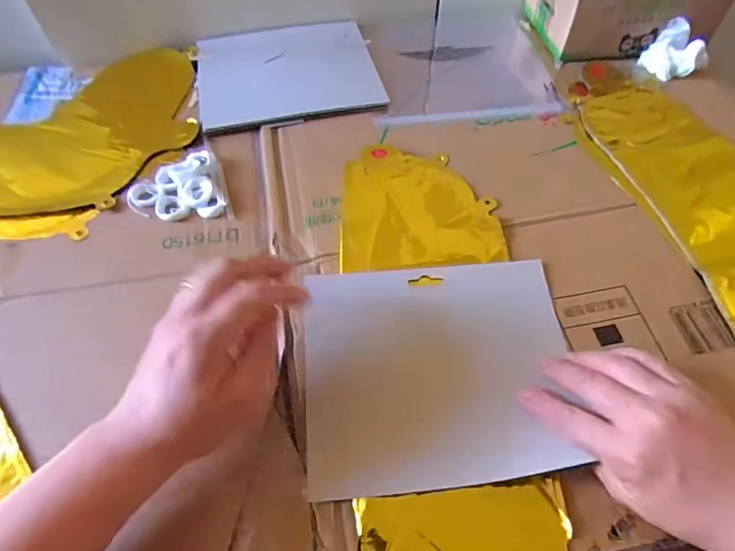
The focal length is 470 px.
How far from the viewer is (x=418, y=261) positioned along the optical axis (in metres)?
0.386

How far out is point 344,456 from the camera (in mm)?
312

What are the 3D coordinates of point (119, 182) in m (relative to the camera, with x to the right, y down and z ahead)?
(-0.234, -0.088, 0.447)

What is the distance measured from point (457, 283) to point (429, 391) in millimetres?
89

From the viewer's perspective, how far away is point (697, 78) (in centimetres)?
52.7

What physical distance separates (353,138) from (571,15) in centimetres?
27.8

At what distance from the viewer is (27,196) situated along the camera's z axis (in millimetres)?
443

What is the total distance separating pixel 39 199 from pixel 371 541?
415 mm

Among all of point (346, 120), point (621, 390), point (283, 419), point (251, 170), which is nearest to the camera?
point (621, 390)

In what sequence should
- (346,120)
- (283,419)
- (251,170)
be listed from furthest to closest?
(346,120) → (251,170) → (283,419)

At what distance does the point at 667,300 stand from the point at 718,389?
0.072 m

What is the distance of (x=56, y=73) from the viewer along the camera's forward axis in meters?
0.566

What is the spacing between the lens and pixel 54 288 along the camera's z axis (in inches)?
15.38

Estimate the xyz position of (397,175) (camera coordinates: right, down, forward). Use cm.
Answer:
(2.8, -9.1, 43.1)

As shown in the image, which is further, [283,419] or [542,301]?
[542,301]

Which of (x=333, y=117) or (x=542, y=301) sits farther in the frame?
(x=333, y=117)

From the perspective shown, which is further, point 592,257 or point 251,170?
point 251,170

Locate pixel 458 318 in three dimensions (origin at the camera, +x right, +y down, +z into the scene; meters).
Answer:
(0.070, 0.033, 0.366)

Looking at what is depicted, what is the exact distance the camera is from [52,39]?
54.9 centimetres

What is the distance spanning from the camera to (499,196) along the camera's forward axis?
1.411 feet

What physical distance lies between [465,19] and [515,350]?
0.483m

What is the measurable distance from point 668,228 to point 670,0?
0.289 metres

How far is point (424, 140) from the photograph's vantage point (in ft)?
1.577
